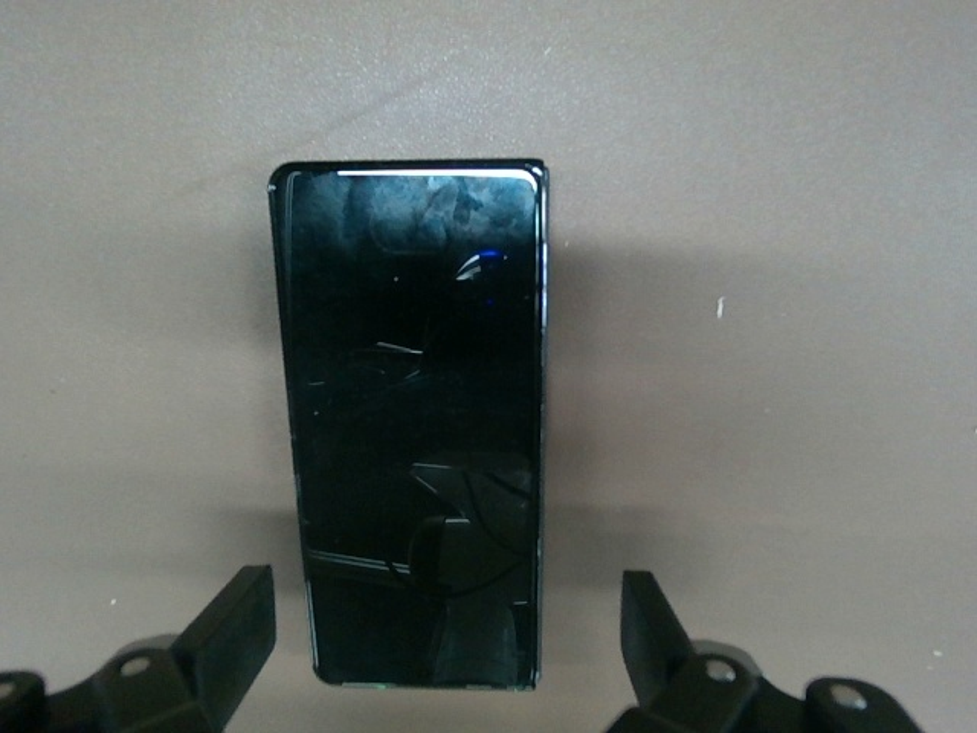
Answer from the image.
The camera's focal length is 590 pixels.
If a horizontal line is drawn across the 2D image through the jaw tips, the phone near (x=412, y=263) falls above it.
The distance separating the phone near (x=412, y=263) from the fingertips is 0.088 meters.
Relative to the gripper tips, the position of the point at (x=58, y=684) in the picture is lower.
